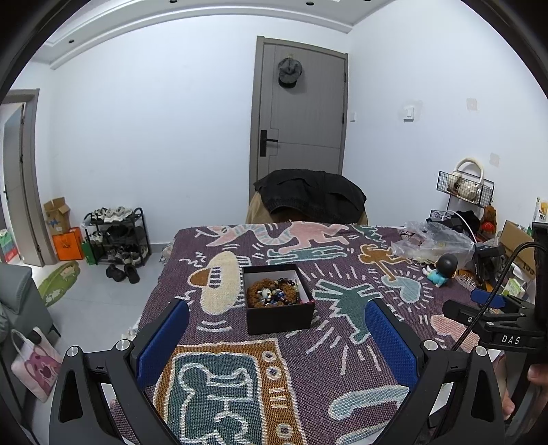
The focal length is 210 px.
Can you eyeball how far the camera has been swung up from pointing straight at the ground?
roughly 69°

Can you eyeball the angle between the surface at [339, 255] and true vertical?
roughly 90°

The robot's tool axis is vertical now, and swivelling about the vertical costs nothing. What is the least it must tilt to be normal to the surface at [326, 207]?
roughly 56°

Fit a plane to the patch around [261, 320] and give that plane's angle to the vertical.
roughly 1°

